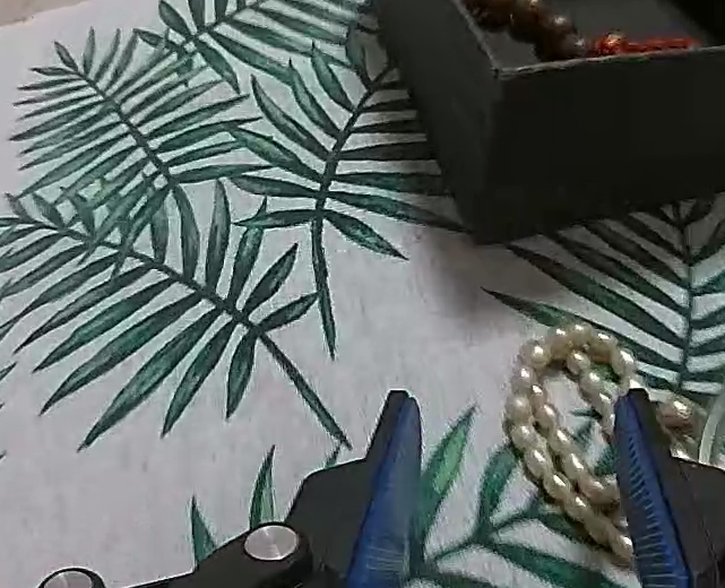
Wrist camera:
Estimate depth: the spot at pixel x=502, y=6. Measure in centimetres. 22.3 centimetres
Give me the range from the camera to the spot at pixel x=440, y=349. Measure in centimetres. 16.0 centimetres
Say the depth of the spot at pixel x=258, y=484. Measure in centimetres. 14.3 centimetres
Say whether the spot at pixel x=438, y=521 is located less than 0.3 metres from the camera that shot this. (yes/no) Yes
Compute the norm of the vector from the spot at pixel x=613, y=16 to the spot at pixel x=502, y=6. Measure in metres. 0.049 metres
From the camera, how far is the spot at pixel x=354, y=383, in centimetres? 15.6 centimetres
